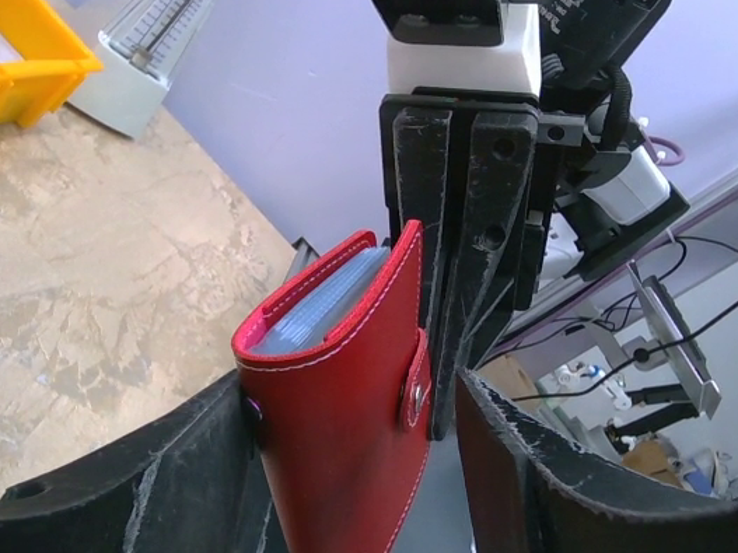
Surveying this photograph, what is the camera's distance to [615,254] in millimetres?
528

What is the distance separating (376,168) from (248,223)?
0.620 feet

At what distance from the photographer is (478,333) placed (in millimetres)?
233

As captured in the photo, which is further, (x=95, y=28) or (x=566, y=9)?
(x=95, y=28)

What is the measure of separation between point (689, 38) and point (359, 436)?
2.305ft

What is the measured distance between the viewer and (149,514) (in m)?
0.079

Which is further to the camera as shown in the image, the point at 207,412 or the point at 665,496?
the point at 207,412

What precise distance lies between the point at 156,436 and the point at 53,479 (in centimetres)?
1.9

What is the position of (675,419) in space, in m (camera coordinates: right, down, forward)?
(0.809, 0.377, 1.396)

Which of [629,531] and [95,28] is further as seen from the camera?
[95,28]

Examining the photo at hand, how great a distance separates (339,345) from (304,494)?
0.045 m

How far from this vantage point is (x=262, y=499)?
0.420 metres

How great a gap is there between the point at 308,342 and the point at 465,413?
42 millimetres

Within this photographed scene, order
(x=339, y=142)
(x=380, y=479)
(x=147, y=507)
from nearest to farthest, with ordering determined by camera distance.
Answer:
(x=147, y=507)
(x=380, y=479)
(x=339, y=142)

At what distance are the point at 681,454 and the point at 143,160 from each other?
2.971m

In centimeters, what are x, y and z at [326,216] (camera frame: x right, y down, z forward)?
(-6.0, -8.6, 78.6)

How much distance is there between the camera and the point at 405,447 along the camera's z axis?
0.563 ft

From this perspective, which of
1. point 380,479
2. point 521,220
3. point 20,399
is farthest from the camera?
point 20,399

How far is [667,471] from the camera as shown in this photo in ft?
8.490

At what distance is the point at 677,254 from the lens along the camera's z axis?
75.3cm

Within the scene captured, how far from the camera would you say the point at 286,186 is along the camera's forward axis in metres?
0.769

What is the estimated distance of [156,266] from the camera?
49.9cm

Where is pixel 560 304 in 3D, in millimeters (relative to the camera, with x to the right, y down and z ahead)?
(281, 41, 788)
